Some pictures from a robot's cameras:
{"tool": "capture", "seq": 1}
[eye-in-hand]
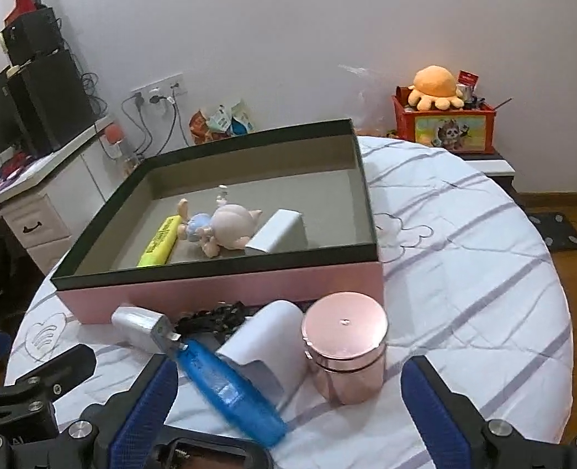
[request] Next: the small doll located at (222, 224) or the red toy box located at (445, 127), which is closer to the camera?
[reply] the small doll
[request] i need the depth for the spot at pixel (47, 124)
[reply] 0.965 metres
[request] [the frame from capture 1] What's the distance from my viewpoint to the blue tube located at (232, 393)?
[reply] 0.187 metres
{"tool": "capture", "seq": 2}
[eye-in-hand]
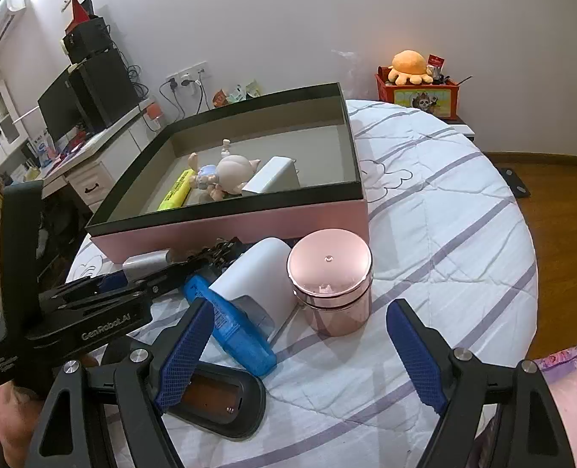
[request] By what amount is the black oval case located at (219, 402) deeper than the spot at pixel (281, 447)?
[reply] 0.022 metres
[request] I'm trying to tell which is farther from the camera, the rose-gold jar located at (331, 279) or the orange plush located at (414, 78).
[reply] the orange plush
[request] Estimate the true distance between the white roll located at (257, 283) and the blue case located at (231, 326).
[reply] 0.040 metres
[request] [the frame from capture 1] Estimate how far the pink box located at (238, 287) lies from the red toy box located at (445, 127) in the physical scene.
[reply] 1.017 metres
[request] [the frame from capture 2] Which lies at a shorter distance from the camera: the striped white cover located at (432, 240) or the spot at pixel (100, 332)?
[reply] the spot at pixel (100, 332)
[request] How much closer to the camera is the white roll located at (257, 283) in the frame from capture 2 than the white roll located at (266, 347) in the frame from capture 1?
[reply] 0.030 metres
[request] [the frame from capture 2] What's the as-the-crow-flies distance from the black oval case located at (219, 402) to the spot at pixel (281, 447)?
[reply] 0.046 metres
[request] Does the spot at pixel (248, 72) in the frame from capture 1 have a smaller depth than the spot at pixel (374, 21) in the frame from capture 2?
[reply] no
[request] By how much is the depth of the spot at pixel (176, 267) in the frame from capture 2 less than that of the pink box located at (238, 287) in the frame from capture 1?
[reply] 0.035 metres
